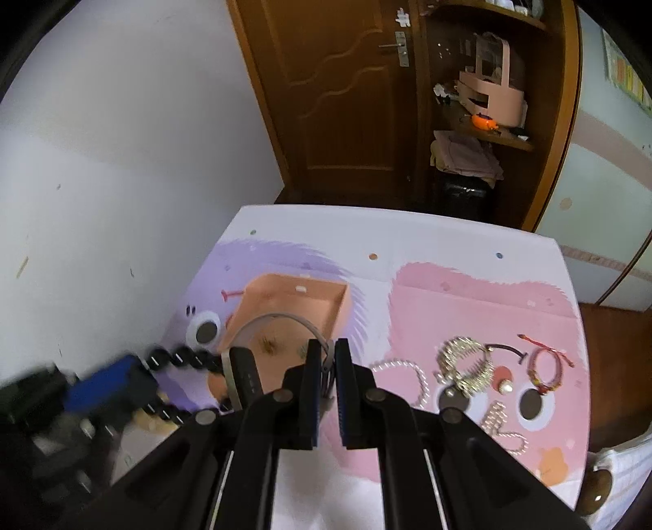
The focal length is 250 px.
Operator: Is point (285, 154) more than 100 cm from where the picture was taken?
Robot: yes
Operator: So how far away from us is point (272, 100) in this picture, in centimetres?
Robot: 110 cm
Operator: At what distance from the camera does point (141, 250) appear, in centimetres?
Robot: 68 cm
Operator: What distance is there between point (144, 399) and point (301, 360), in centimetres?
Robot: 21 cm
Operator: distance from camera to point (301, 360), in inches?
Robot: 11 in
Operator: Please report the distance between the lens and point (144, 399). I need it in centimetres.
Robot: 9 cm
